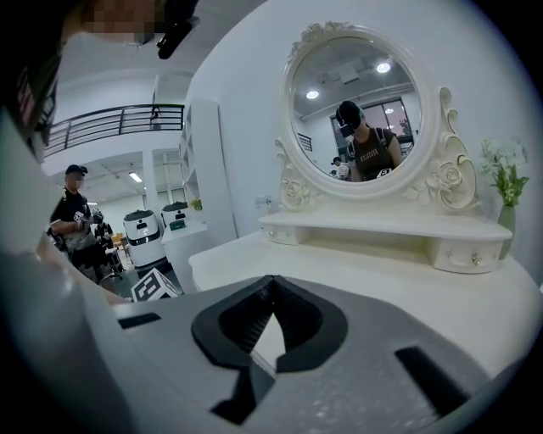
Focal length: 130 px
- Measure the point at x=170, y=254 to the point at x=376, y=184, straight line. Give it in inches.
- 47.4 inches
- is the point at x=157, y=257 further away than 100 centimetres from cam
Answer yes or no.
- yes
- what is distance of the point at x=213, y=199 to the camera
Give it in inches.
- 39.0 inches
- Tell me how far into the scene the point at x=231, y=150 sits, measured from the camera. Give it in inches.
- 35.9 inches
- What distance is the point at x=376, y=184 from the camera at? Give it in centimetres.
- 29.6 centimetres
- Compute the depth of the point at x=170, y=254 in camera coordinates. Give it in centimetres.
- 76.6 centimetres
